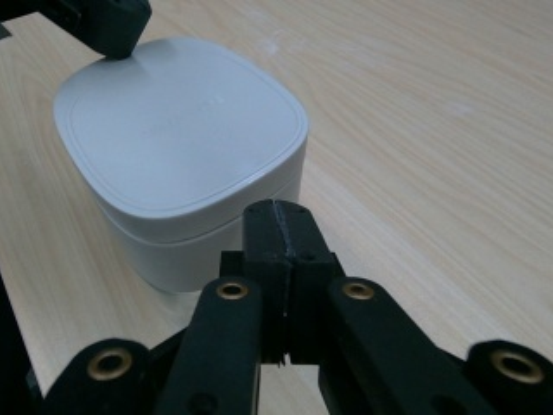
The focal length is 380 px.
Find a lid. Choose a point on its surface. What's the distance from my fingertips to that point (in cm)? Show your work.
Where the fingertips would meet: at (271, 229), depth ≈ 11.2 cm
Lid: at (182, 125), depth ≈ 12.3 cm
Forward = object depth - fingertip depth = 12.3 - 11.2 = 1.1 cm
Right of the fingertips ≈ -2.8 cm
Down from the fingertips ≈ -3.3 cm
Distance = sqrt(forward^2 + right^2 + down^2) = sqrt(1.1^2 + (-2.8)^2 + (-3.3)^2) = 4.5 cm
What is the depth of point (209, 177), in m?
0.110
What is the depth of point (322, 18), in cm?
38.5
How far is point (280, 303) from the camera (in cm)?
7.9
